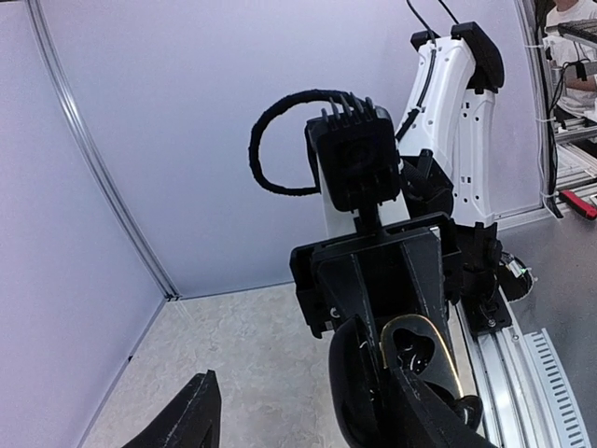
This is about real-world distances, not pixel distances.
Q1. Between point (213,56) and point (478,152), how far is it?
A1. About 51.8 cm

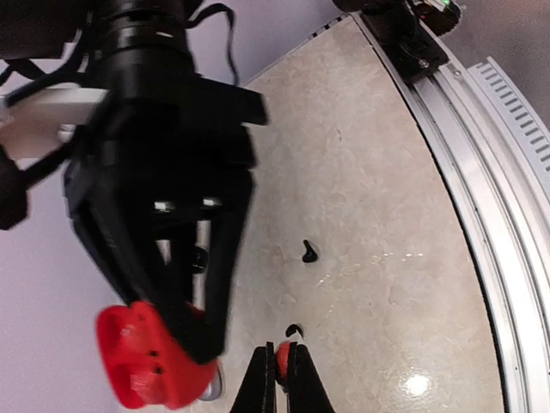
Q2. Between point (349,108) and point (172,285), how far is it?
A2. About 36.3 cm

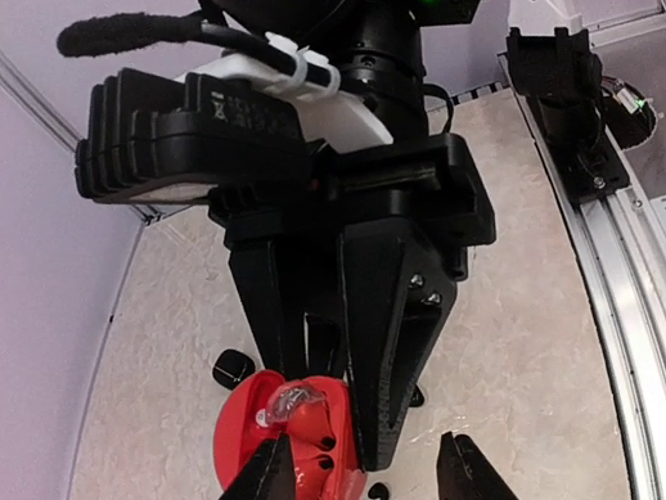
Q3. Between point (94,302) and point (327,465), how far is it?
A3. About 75.4 cm

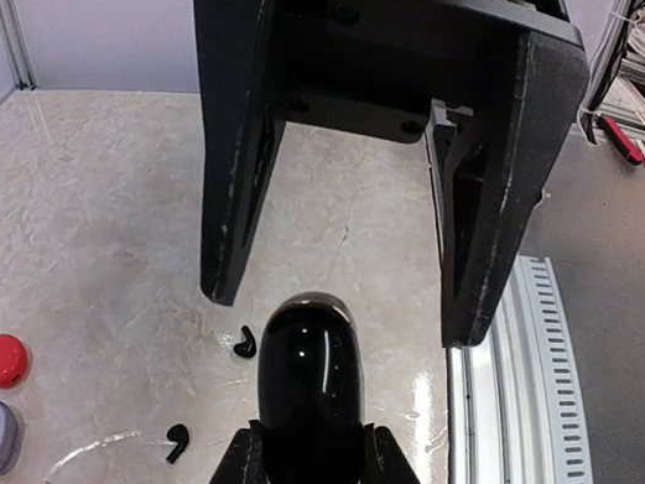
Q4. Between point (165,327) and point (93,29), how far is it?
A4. About 56.4 cm

